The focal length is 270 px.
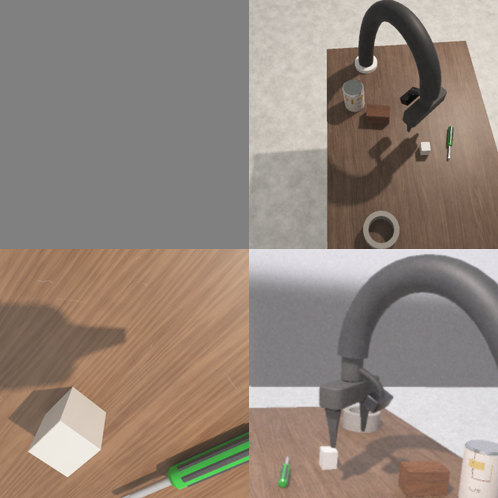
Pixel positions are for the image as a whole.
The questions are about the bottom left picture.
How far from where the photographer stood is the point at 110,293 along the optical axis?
0.517 ft

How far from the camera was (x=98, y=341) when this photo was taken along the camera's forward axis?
171 mm

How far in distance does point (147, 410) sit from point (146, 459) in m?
0.05

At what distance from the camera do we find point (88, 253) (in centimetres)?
14.8

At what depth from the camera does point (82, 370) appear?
181 mm

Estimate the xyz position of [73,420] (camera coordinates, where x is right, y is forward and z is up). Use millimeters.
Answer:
(-30, 161, -28)

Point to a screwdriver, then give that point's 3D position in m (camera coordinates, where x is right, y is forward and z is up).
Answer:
(211,462), at (0.061, 0.194, -0.063)

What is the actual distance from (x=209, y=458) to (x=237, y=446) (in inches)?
0.81

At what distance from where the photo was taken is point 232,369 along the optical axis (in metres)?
0.18

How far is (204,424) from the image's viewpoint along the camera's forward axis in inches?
7.80

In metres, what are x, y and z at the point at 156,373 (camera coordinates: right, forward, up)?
(0.021, 0.180, 0.000)

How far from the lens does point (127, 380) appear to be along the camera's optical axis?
0.18m

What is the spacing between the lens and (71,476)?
0.23 meters

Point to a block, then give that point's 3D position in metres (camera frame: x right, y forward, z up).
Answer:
(69,433), at (-0.031, 0.156, -0.034)

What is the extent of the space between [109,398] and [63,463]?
52 mm

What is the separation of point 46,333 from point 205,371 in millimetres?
105
